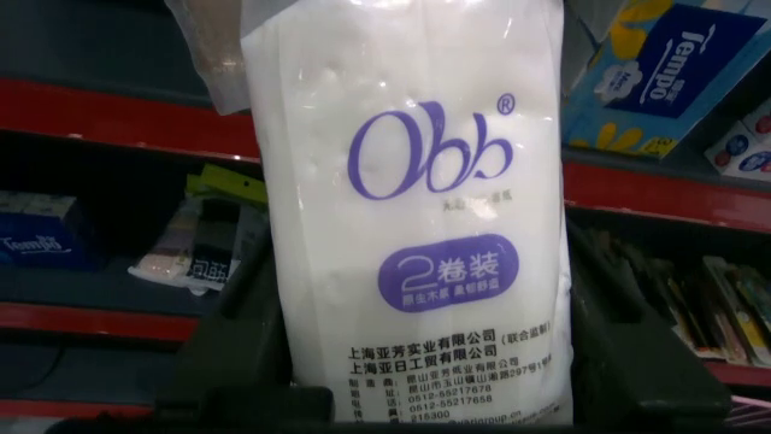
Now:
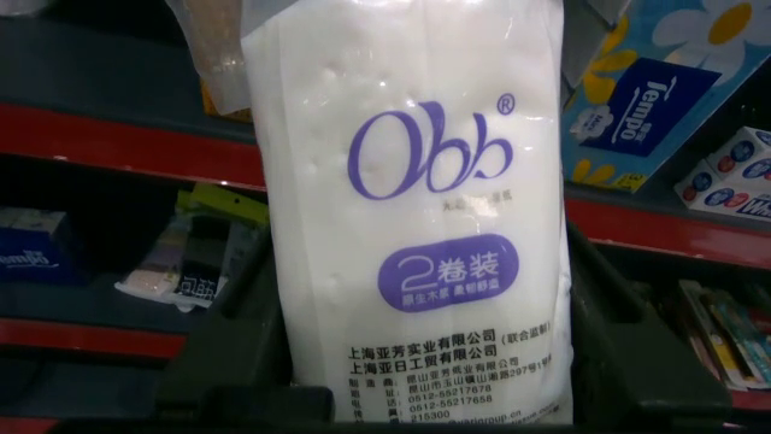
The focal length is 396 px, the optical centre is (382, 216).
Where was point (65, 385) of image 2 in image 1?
[85, 369]
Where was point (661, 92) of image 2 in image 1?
[697, 43]
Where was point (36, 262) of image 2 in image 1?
[49, 247]
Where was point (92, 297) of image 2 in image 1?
[105, 281]
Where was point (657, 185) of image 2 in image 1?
[686, 150]
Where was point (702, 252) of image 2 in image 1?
[732, 221]
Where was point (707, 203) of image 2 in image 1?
[742, 168]
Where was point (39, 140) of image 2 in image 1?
[39, 115]
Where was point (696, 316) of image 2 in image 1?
[721, 293]
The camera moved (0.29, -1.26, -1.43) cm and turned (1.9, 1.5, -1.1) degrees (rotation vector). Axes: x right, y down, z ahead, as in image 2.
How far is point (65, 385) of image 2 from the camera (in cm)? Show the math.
Same point in image 1: (85, 369)
Lens distortion: small
With the camera's turn undone = (85, 369) rotated by (-1.9, -1.5, 1.1) degrees = (61, 382)
Disparity in x = 61 - 65 = -4 px, too small to triangulate
Estimated depth ≈ 84.8 cm
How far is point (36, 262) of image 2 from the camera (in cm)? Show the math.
Same point in image 1: (49, 247)
Lens distortion: small
With the camera's turn undone = (49, 247) rotated by (-1.9, -1.5, 1.1) degrees = (29, 254)
Disparity in y = 254 - 262 = -8 px, too small to triangulate
Estimated depth ≈ 58.0 cm
